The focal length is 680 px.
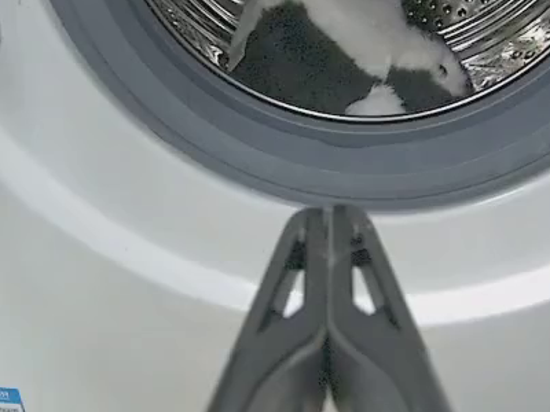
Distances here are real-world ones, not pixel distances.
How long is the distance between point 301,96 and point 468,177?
0.194 meters

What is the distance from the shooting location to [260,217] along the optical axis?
1.351 ft

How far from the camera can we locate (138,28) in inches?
14.59

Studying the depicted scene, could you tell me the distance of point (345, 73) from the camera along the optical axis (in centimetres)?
53.2

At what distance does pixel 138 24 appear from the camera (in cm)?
37.4

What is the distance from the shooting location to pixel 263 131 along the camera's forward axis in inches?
16.43

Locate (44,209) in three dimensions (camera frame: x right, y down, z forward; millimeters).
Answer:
(-133, 2, 403)

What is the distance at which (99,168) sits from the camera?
1.319ft

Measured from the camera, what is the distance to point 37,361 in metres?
0.483

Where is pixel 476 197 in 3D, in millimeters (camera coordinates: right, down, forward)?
(118, -5, 387)

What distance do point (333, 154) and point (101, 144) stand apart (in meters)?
0.136

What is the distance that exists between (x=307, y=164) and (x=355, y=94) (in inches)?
6.41

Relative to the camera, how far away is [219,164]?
0.390 meters

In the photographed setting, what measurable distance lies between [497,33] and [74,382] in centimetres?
51.2

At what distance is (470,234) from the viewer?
40.2 centimetres

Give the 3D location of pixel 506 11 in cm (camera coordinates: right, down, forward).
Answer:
(23.7, -20.1, 66.9)
